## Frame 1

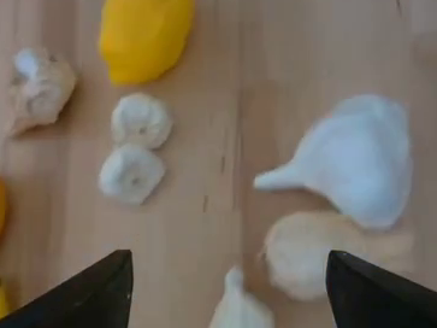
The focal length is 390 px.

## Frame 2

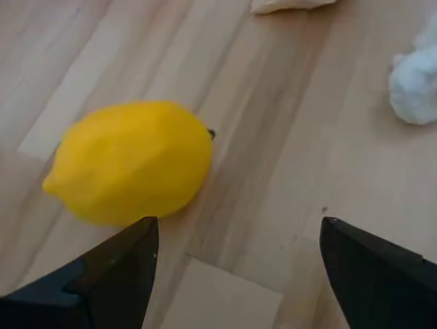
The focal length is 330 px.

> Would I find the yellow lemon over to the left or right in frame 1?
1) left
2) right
1
